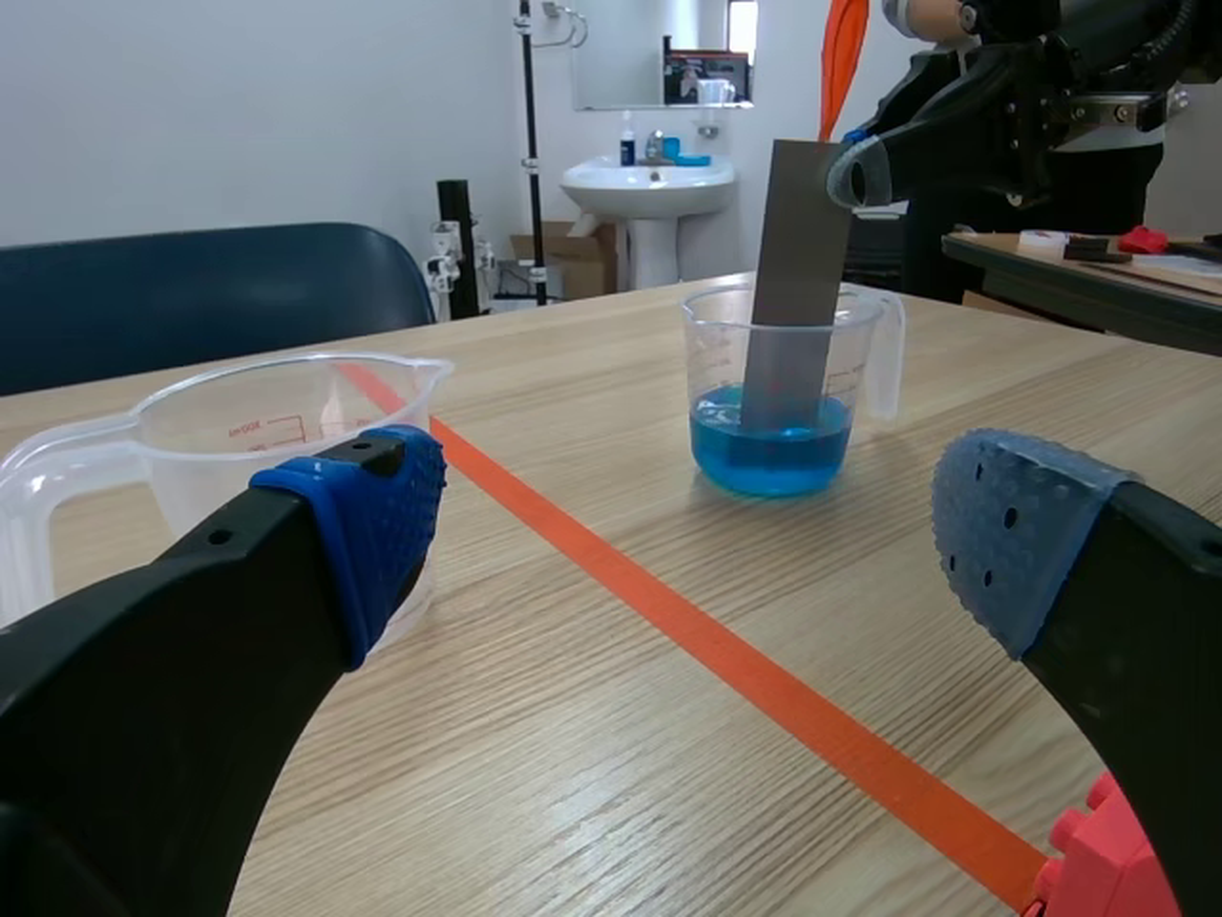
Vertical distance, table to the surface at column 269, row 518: 12.4 cm
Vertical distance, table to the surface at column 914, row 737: 0.0 cm
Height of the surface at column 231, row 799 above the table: 10.0 cm
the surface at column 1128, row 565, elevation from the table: 12.5 cm
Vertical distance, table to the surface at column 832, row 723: 0.0 cm
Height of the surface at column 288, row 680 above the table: 10.5 cm
